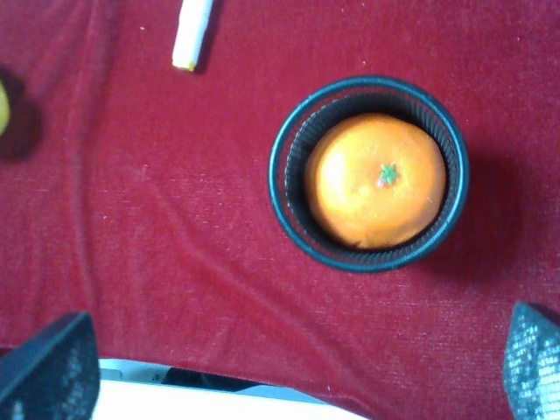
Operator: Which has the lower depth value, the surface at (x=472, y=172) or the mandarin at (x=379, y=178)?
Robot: The mandarin at (x=379, y=178)
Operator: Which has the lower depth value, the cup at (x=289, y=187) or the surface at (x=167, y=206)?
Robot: The cup at (x=289, y=187)
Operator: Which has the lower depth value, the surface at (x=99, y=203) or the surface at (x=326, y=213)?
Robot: The surface at (x=326, y=213)
